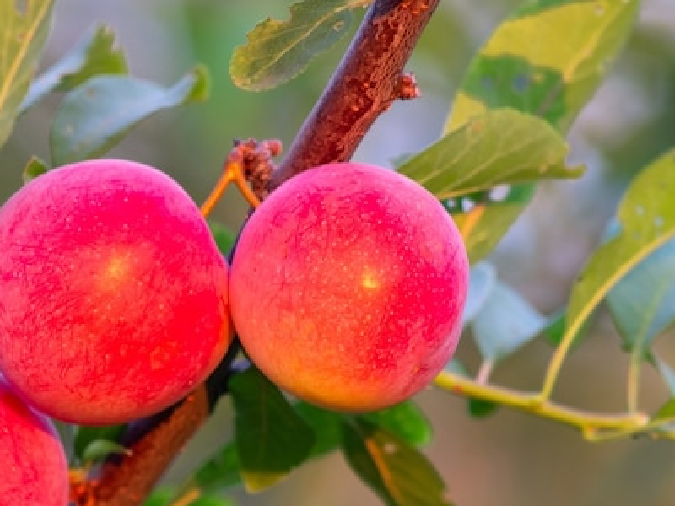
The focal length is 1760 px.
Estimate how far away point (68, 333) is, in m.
0.297
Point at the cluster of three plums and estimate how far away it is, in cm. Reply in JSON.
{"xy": [124, 356], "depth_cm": 29.8}
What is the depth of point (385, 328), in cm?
29.5
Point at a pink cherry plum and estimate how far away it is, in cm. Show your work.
Position in the image: (102, 294)
Endpoints: (37, 179), (162, 409)
Size in the image = sqrt((162 - 37)^2 + (409 - 179)^2) = 262 px
Physical size ≈ 4.4 cm
Depth = focal length * physical size / size in the image = 1760 * 4.4 / 262 = 29.6 cm
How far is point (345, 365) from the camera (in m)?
0.297
